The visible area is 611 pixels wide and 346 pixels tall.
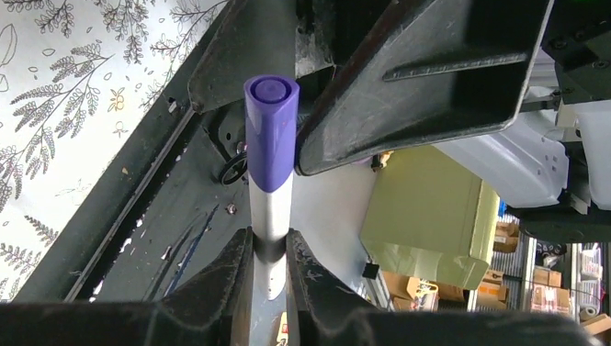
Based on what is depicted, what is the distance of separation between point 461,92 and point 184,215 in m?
0.227

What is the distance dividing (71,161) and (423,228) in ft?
1.843

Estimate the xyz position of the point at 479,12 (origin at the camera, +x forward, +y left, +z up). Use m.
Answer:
(0.126, -0.052, 0.049)

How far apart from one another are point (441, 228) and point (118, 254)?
52.6 centimetres

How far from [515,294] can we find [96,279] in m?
3.900

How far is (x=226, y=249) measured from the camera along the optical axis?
118 millimetres

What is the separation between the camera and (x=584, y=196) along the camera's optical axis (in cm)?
40.0

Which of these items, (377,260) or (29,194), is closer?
(29,194)

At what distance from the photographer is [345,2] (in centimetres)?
17.3

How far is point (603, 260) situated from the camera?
3.394 m

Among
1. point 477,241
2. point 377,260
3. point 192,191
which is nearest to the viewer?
point 192,191

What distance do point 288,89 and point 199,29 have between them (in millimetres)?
243

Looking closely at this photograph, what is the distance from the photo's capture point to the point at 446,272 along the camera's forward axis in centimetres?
68.1

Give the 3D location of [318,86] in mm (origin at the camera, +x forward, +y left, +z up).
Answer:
(182, -5, 39)

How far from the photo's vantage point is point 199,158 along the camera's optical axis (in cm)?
31.1

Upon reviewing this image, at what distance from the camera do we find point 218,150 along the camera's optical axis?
0.329 metres

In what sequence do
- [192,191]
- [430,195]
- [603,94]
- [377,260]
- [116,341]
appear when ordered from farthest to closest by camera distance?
[377,260], [430,195], [192,191], [603,94], [116,341]

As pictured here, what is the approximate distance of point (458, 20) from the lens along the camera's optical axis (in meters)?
0.124

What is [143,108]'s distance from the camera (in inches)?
10.18

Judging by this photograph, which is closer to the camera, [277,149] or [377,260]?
[277,149]

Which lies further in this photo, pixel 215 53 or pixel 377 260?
pixel 377 260

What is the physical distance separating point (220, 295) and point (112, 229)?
8.21 inches

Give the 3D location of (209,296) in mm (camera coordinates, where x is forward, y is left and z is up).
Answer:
(81, 20, -26)
